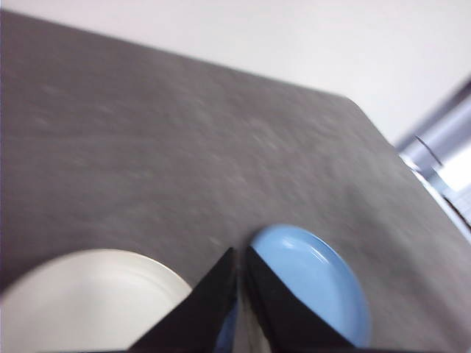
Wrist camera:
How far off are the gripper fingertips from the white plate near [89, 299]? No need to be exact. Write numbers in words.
twenty-seven centimetres
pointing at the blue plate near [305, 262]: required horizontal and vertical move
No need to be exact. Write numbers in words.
right: ten centimetres, then down: twenty-three centimetres
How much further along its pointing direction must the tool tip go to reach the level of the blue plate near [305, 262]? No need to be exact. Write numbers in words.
thirty-three centimetres
